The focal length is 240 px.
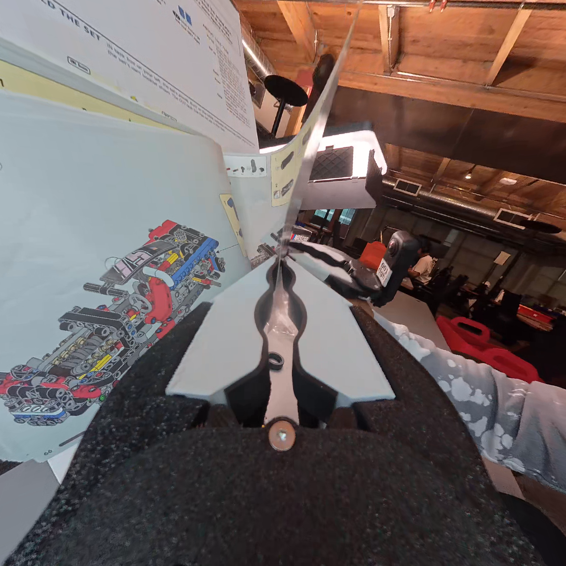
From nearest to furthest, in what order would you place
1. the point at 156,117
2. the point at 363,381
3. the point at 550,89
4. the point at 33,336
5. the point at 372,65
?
1. the point at 363,381
2. the point at 33,336
3. the point at 156,117
4. the point at 550,89
5. the point at 372,65

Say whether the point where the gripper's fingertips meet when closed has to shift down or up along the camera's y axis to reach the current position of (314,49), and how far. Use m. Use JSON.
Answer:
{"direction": "up", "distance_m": 3.553}

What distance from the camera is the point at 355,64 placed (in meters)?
3.516

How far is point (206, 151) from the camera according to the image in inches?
9.46

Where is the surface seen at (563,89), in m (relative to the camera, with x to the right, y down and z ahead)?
(3.153, -2.173, 2.667)

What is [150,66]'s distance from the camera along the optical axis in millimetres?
216

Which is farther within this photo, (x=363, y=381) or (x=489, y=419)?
(x=489, y=419)

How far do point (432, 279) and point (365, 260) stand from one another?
149.0 cm

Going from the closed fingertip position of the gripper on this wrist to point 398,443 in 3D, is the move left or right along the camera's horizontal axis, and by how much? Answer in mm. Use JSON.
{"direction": "right", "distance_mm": 25}

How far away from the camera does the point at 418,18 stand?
2.699 meters

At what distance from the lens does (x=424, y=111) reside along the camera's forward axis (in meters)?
3.414

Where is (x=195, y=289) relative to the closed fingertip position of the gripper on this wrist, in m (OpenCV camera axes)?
(-0.077, 0.020, 0.056)

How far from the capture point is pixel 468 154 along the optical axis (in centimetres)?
340.5

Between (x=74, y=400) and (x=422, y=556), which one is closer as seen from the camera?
(x=422, y=556)

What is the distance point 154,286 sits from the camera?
0.595 feet

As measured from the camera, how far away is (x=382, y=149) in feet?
1.568

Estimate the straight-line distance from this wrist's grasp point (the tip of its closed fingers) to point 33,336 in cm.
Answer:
15.0

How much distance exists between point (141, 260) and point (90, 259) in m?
0.030

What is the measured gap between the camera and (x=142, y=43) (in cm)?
21.0

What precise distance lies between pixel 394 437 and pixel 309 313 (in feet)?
0.153

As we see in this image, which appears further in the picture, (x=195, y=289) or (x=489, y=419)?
(x=489, y=419)

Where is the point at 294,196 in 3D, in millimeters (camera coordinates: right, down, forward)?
(6, -45, 125)

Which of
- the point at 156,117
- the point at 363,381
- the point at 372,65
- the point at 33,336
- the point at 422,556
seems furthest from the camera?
the point at 372,65

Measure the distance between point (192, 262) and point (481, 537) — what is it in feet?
0.697

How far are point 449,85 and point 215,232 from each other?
442.4 centimetres

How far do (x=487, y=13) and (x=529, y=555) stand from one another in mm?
4138

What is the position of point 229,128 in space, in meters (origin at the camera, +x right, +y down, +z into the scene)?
(-0.071, -0.203, 0.313)
